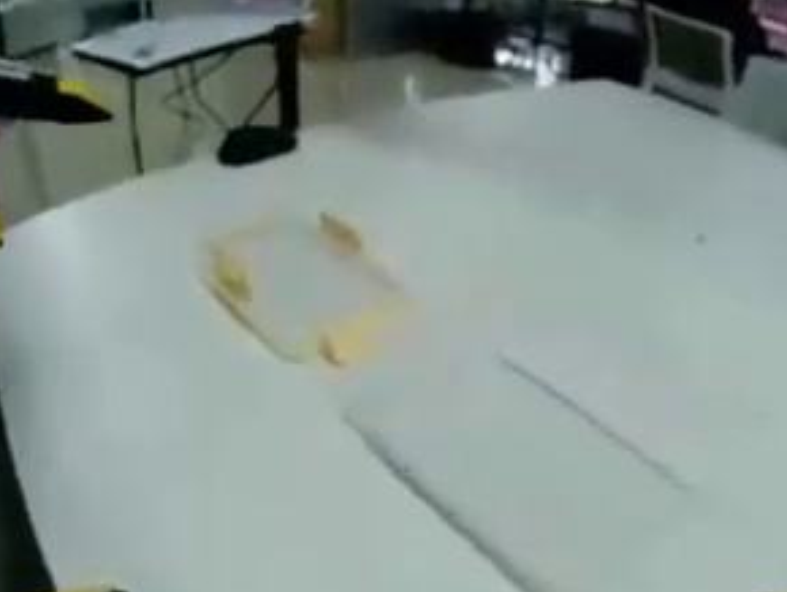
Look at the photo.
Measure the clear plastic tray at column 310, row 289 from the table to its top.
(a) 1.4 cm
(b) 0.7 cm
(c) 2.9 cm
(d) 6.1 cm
(c)
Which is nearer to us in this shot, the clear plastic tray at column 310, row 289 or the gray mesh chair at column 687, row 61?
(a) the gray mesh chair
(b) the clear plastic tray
(b)
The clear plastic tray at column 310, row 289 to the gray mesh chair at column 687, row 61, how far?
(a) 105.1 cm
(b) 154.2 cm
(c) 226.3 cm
(c)
